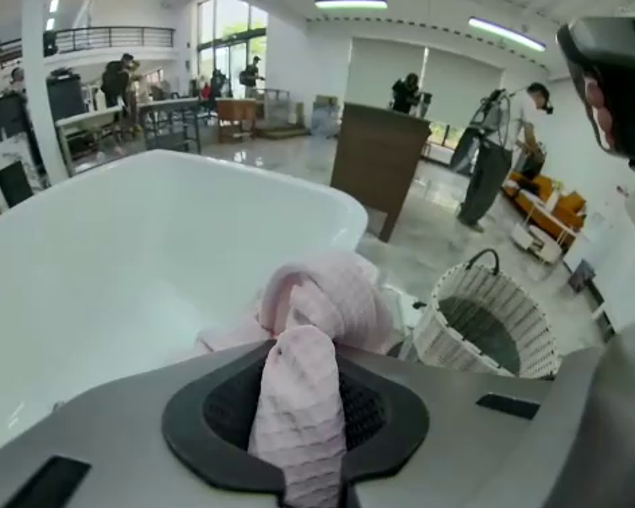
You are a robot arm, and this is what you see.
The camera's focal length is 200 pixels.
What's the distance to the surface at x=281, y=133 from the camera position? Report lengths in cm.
~387.6 centimeters

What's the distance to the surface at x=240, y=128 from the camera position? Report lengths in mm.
~3342 millimeters

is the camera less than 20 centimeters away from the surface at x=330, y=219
no

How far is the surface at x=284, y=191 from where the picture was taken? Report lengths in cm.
~39.3 centimeters

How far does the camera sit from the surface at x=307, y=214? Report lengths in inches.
~15.3 inches

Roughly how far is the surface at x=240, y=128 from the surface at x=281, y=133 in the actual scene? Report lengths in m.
~0.919 meters

